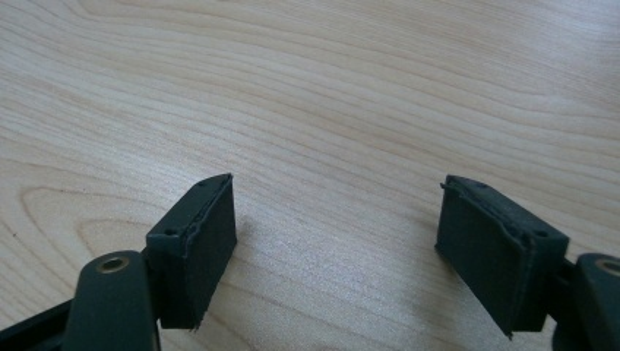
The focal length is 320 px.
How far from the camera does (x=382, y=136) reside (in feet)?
0.412

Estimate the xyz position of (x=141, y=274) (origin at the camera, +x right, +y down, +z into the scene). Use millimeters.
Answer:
(-31, 18, 59)

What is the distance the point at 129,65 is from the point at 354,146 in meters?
0.112

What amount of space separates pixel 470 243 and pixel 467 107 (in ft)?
0.254

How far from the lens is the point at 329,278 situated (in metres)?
0.099

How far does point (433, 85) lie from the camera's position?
139mm

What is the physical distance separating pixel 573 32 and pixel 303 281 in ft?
0.580

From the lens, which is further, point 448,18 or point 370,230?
point 448,18

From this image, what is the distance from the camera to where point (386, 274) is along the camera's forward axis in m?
0.099

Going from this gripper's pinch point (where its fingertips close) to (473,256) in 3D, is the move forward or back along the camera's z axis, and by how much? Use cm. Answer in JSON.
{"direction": "back", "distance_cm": 3.7}

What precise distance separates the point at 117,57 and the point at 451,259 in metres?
0.165

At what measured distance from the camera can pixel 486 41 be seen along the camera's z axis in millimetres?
153

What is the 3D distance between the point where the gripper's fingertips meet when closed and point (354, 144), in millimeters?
24

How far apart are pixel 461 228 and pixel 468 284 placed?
0.013 meters

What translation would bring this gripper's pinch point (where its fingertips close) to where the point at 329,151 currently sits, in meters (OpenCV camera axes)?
(-0.001, -0.016, 0.010)

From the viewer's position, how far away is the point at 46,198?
113mm

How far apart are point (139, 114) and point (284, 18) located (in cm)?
8.6

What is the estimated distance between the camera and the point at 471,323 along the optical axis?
92 mm

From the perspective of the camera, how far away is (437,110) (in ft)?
0.433

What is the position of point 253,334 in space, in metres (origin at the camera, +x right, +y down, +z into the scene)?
(-0.016, 0.046, 0.091)

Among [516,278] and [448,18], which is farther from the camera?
[448,18]

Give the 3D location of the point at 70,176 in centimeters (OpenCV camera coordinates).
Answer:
(-8.9, 0.0, 11.7)

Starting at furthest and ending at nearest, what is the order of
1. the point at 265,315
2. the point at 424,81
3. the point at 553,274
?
the point at 424,81, the point at 265,315, the point at 553,274

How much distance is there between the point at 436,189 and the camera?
11.4cm

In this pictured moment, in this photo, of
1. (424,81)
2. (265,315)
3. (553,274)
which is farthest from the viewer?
(424,81)

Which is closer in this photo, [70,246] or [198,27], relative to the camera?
[70,246]

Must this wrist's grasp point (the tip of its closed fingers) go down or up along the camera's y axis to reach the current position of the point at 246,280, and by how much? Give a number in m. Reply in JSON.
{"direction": "down", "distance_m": 0.026}
